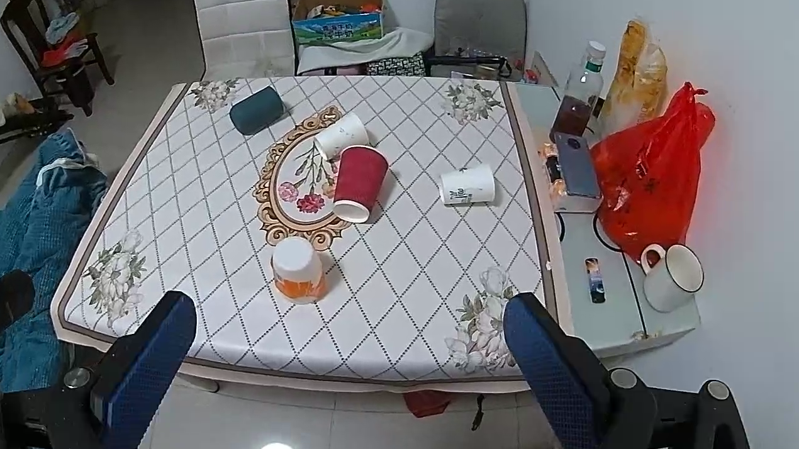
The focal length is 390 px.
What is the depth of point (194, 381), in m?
1.08
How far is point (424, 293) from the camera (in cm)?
55.6
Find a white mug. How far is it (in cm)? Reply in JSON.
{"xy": [674, 279], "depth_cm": 43.4}
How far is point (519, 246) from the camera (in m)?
0.60
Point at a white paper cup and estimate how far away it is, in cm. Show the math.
Pixel: (471, 185)
Opposite edges: (439, 187), (495, 182)
Apparent size = √((495 - 439)² + (187 - 182)²) = 56 px
Actual size ≈ 9.6 cm
Distance = focal length · actual size / apparent size = 390 · 9.6 / 56 = 66.9 cm
